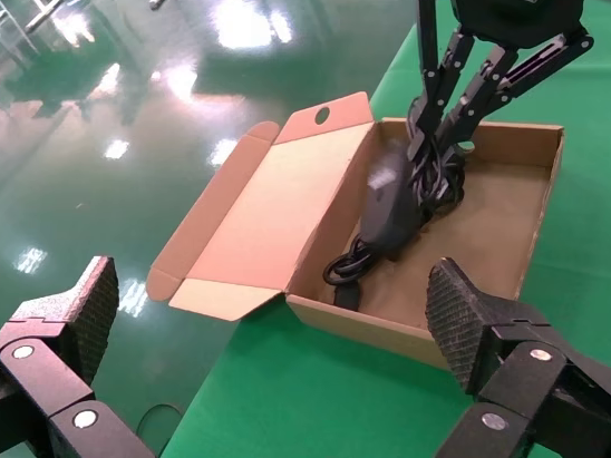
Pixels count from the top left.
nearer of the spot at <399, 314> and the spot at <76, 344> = The spot at <76, 344>
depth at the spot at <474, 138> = 52.1 cm
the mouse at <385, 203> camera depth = 47.4 cm
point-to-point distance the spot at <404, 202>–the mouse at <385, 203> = 1.8 cm
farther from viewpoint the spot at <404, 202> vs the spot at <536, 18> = The spot at <404, 202>
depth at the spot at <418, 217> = 47.8 cm
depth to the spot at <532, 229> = 47.2 cm
